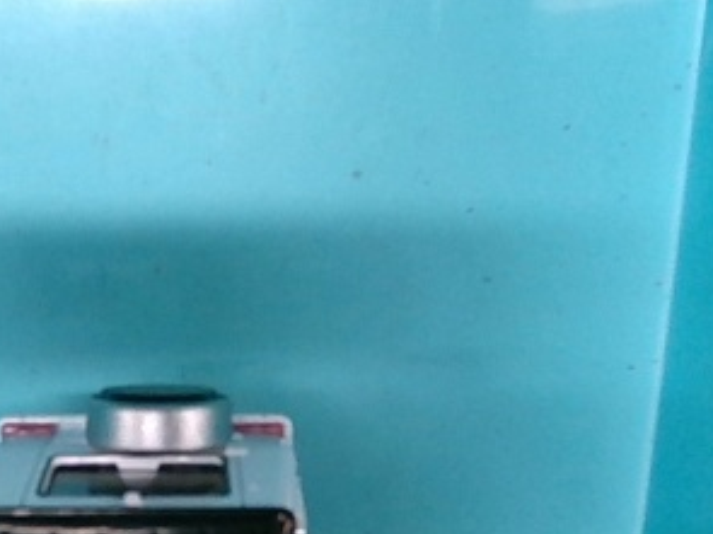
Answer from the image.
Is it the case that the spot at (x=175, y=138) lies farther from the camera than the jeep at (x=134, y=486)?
yes
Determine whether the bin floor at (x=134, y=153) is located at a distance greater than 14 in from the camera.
no
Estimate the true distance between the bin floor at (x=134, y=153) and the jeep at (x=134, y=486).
3.1 in
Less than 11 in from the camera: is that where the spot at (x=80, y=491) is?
yes
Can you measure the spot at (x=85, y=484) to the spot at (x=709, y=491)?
5.4 in
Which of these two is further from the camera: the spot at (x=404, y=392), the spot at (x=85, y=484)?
the spot at (x=404, y=392)
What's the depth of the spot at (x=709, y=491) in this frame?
8.0 in
